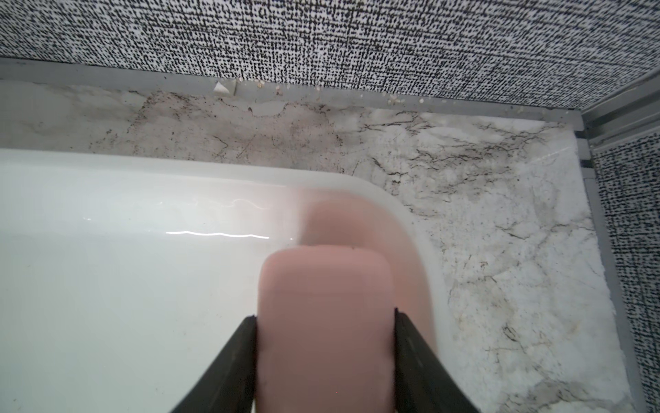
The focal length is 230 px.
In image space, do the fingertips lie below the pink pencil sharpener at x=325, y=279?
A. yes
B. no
A

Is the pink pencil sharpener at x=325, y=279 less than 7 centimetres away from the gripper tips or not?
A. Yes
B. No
A

